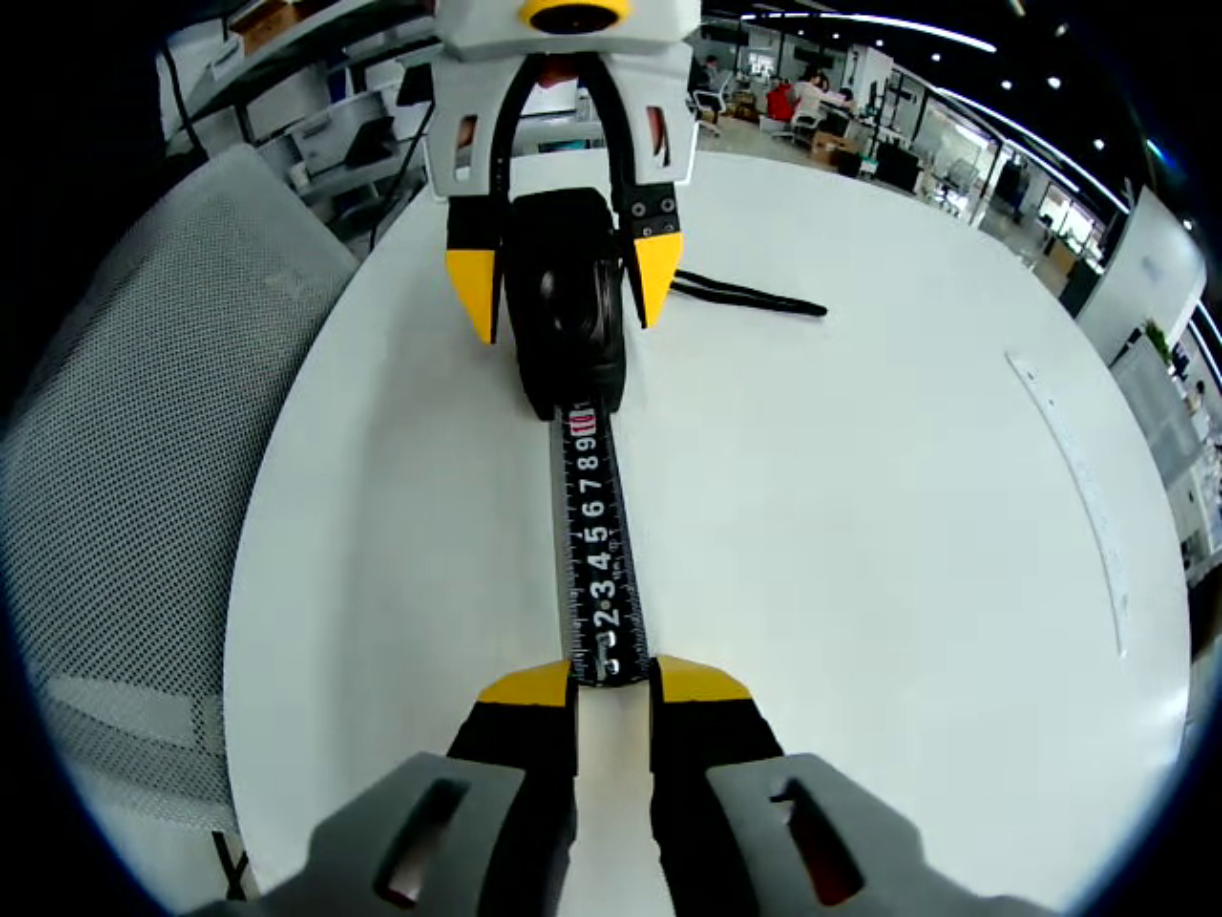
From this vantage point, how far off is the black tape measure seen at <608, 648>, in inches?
~5 inches
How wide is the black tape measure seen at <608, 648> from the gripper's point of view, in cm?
~2 centimeters
